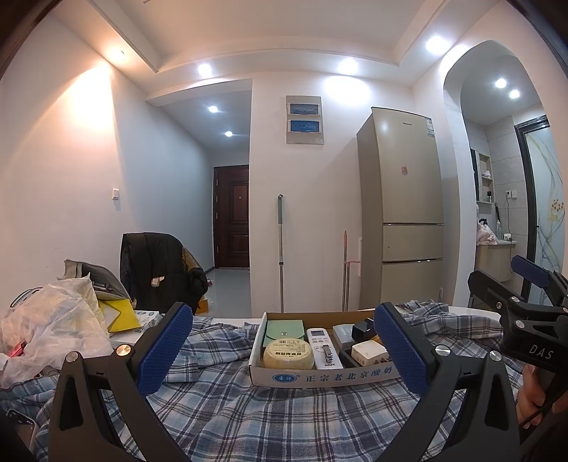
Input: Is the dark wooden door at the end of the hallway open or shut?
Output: The dark wooden door is shut.
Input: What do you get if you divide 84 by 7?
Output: Dividing 84 by 7 gives 12.
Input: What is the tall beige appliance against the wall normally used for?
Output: Keeping food cold
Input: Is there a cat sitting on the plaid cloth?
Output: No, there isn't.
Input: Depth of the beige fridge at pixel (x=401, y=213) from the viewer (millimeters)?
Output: 1264mm.
